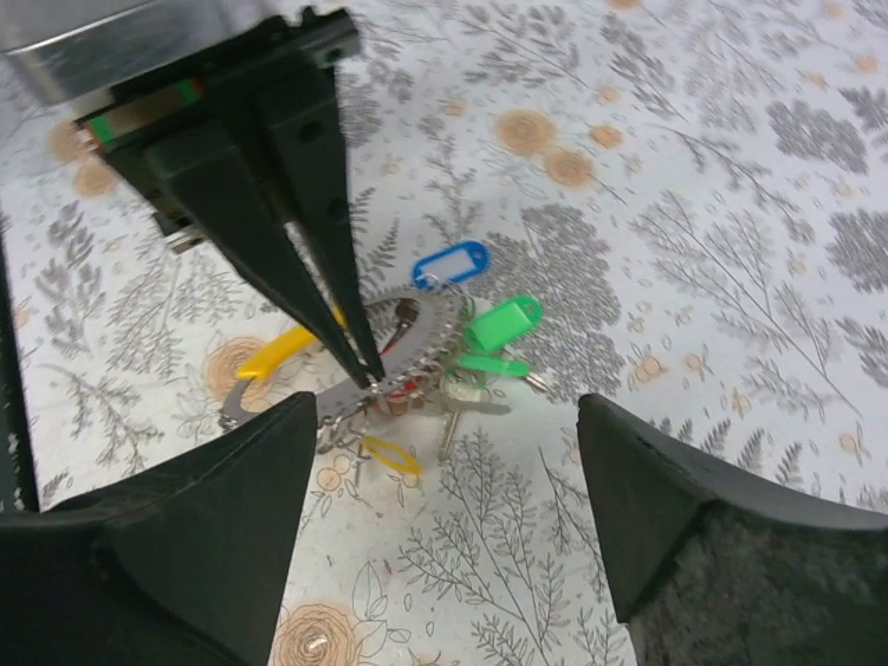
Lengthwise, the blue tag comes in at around 4.7 cm.
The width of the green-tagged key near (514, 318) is 2.2 cm.
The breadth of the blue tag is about 2.1 cm.
